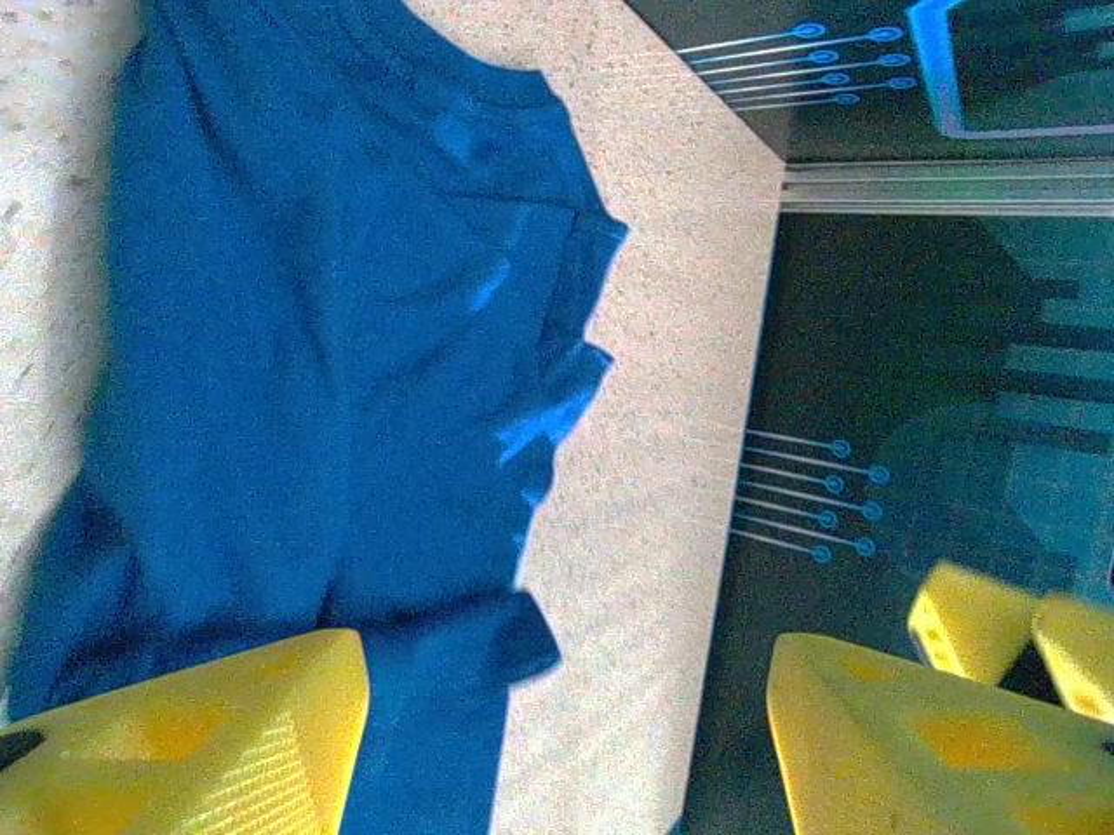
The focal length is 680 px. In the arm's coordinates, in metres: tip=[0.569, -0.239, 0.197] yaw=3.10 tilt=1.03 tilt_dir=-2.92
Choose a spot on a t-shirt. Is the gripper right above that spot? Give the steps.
T-shirt: at (329, 348)
Spot straight below the gripper: (33, 458)
Offset right in the image ≈ 0.086 m
Offset up in the image ≈ 0.021 m
Image right, in the arm's axes = (cos(yaw), sin(yaw)) = (cos(3.10), sin(3.10)) = (-0.999, 0.042)
Image up, in the arm's axes = (-sin(yaw), cos(yaw)) = (-0.042, -0.999)
Move = offset right × image right + offset up × image up = 0.086 × (-0.999, 0.042) + 0.021 × (-0.042, -0.999) = (-0.087, -0.017) m
Goal = tip + move = (0.569, -0.239) + (-0.087, -0.017) = (0.482, -0.256) m
Length of the move = √((-0.087)² + (-0.017)²) = 0.089 m
Lined up (within 0.02 m)? 0.089 ≥ 0.02, so no
